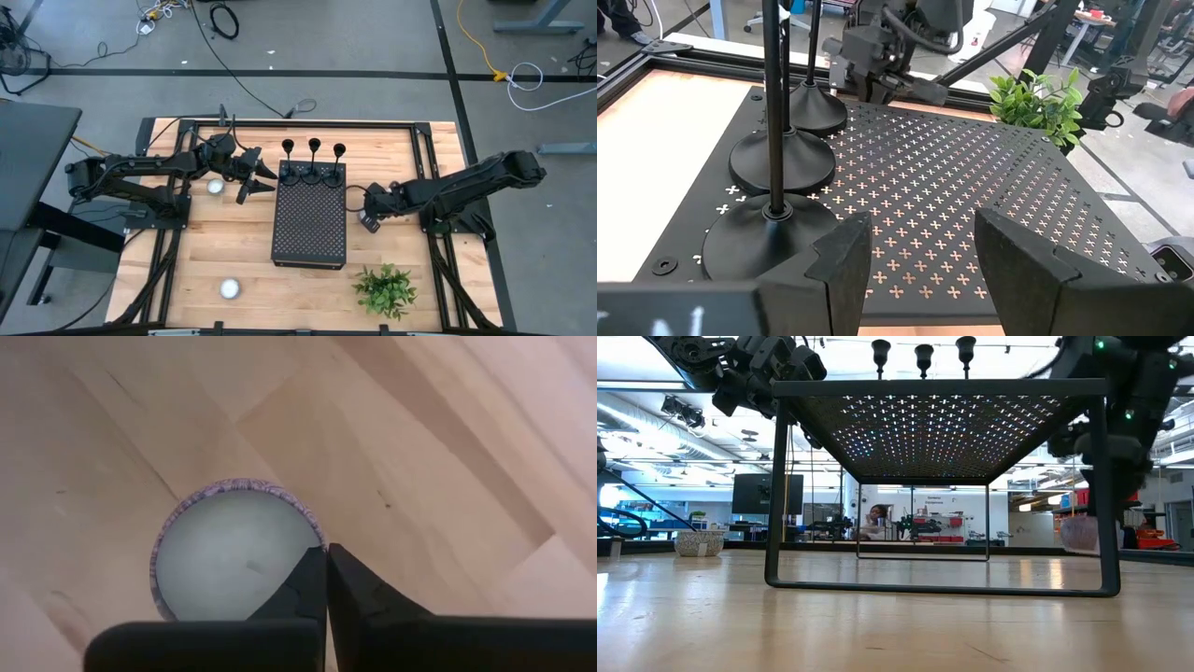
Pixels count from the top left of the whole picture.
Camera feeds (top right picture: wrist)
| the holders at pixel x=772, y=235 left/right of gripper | Left. |
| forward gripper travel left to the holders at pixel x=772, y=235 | 2.4 centimetres. |
